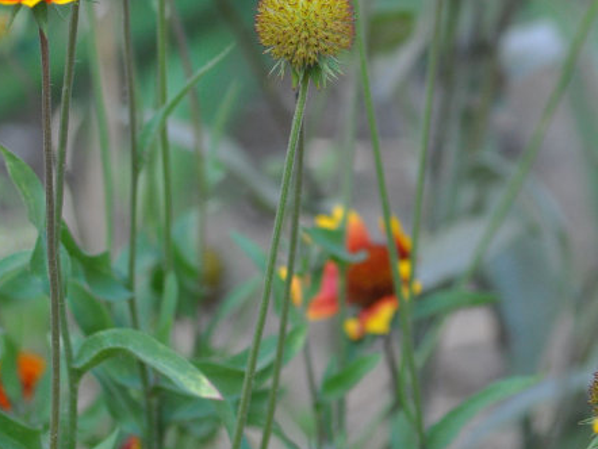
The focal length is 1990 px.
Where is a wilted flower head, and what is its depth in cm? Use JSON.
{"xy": [305, 23], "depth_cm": 55.4}
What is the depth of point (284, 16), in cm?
55.8
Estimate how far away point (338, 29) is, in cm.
55.7
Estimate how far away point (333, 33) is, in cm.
55.6
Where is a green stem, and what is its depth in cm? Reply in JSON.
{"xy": [391, 234], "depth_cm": 63.1}
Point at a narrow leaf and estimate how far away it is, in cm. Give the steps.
Position in the image: (146, 356)
Edges: (85, 338), (222, 398)
Span in pixels = √((222 - 85)² + (398 - 338)²) = 150 px
Physical span ≈ 4.4 cm
Depth = focal length · physical span / span in pixels = 1990 · 4.4 / 150 = 58.4 cm
